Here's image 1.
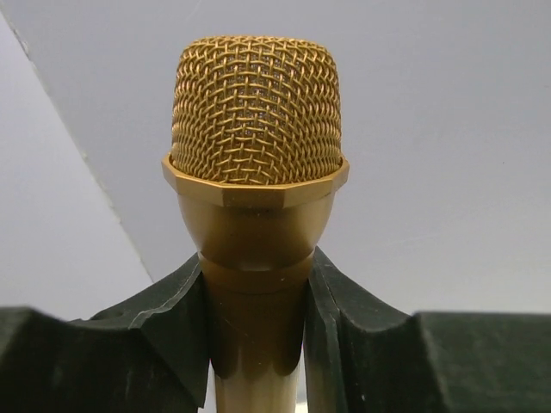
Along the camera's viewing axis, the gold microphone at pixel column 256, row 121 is 7.6 cm out.
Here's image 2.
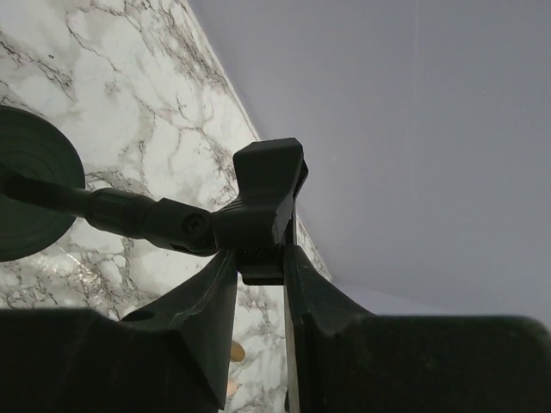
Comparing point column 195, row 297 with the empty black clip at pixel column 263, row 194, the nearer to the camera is point column 195, row 297.
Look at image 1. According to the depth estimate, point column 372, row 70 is 29.5 cm from the camera.
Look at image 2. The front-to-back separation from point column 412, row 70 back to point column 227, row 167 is 12.8 cm.
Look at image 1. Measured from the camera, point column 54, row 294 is 25.5 cm away.
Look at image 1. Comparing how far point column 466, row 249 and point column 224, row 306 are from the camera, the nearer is point column 224, row 306.
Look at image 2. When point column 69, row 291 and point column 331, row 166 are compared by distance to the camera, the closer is point column 69, row 291.
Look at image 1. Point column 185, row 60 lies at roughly 7.8 cm from the camera.
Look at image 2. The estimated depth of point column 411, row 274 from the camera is 85.3 cm.
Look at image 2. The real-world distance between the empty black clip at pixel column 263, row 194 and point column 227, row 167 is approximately 34.4 cm.
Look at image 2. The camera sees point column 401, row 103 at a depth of 39.8 cm.
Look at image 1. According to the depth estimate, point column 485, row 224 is 36.2 cm from the camera.
